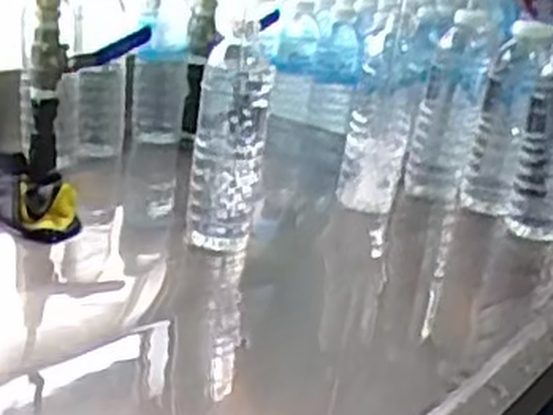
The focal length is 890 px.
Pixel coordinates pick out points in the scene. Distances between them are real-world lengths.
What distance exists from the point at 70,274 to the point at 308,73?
442 mm

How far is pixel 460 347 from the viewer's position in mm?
1106

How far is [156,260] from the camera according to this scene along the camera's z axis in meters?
1.031

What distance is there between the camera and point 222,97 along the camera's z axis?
775 millimetres

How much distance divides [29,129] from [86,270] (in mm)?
182

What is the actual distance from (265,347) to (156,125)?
12.79 inches

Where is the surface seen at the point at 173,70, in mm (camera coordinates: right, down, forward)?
(-124, -165, 1069)

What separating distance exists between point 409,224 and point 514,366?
1.167ft

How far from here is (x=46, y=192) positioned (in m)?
0.836

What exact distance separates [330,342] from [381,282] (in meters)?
0.098

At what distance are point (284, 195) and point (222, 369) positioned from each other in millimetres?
407

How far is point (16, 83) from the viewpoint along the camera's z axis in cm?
93.1

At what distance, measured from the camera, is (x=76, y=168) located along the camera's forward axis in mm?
992

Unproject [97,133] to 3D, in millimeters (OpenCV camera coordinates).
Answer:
(-205, -85, 1007)

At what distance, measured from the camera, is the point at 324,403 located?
110.0cm

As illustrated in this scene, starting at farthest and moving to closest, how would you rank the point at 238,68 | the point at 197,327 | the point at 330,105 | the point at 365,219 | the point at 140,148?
1. the point at 330,105
2. the point at 140,148
3. the point at 365,219
4. the point at 197,327
5. the point at 238,68

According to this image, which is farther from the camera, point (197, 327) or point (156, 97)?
point (156, 97)

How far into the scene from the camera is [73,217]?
2.660ft

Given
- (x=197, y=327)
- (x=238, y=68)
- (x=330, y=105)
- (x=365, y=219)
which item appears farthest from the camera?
(x=330, y=105)

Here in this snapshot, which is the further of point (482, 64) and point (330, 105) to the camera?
point (330, 105)

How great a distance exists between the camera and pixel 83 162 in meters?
0.995

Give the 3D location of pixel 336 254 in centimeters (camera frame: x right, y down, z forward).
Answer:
(6.4, 5.0, 96.1)
